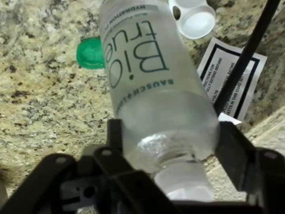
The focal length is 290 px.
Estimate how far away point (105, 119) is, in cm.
36.8
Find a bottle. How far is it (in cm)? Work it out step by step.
Position in the image: (157, 72)
Edge pixels: (112, 107), (202, 85)
Size in the image = √((202 - 112)² + (107 - 85)²) = 93 px
True size ≈ 5.4 cm
Distance = focal length · true size / size in the image = 290 · 5.4 / 93 = 16.8 cm
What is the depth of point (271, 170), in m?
0.11
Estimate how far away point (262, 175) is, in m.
0.10
